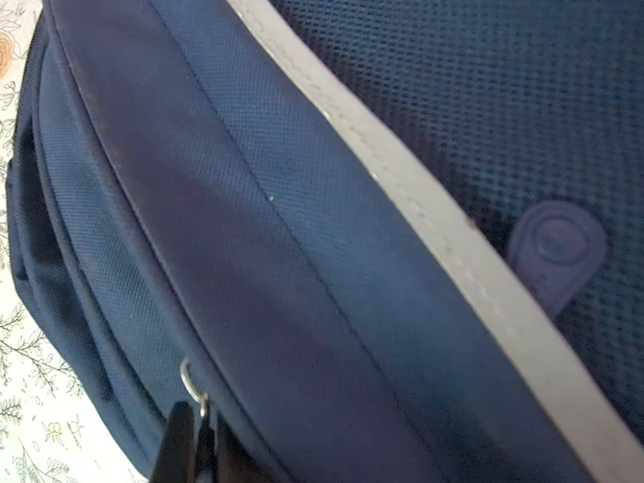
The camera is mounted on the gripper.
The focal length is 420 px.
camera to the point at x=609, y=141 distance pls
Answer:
Depth: 3.4in.
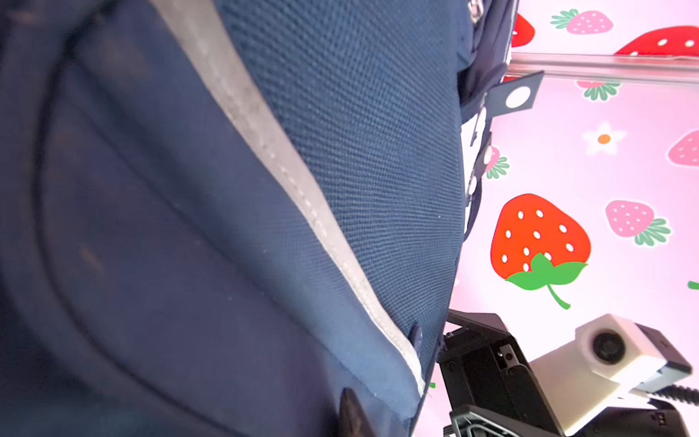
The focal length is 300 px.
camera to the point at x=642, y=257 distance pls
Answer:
Depth: 24.7in.
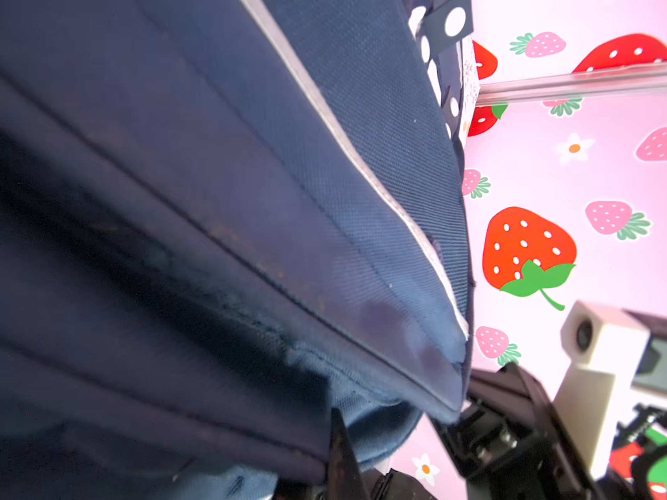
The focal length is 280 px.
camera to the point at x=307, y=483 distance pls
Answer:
Depth: 2.4in.
